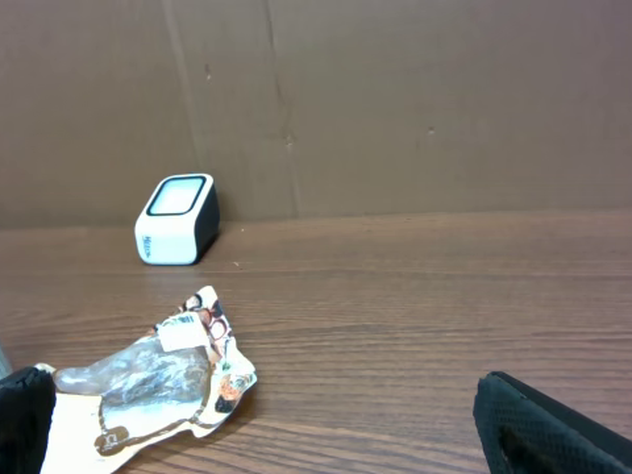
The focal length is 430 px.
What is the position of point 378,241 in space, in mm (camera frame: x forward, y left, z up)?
(555, -78, -6)

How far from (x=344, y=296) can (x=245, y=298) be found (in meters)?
0.108

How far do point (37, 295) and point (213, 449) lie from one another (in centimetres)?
37.7

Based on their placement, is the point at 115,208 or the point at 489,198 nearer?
the point at 489,198

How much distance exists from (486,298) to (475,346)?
0.241 feet

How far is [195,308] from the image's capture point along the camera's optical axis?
1.305 ft

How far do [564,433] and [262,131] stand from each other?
57.9cm

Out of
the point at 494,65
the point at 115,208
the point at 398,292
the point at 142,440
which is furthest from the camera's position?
the point at 115,208

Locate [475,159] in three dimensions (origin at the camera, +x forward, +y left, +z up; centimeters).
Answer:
(57.3, -20.5, 10.0)

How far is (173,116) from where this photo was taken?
624 millimetres

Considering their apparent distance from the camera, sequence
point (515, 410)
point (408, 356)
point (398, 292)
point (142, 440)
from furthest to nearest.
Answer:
point (398, 292) > point (408, 356) > point (142, 440) > point (515, 410)

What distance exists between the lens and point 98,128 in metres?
0.657

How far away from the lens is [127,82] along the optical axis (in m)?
0.613

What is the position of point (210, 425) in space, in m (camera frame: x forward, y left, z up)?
(0.305, 0.077, -0.138)

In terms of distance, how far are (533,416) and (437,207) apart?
552 millimetres

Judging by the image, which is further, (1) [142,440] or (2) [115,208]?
(2) [115,208]

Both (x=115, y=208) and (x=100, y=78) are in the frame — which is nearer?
(x=100, y=78)

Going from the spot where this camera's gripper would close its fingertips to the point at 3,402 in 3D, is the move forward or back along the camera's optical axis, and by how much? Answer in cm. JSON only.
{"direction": "back", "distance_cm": 2.2}

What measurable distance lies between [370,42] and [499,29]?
5.68 inches

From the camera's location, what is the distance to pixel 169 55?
0.584 m

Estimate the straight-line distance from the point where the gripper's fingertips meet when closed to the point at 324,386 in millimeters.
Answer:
263

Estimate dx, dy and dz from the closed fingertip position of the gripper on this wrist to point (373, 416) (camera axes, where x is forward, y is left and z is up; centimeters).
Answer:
(21.9, -5.0, -9.5)

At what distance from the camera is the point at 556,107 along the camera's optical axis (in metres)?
0.530

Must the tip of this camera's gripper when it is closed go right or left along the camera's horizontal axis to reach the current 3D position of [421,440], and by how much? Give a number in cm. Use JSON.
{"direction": "right", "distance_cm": 8.0}

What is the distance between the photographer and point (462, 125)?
558mm

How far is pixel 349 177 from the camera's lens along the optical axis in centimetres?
61.5

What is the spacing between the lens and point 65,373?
0.336 meters
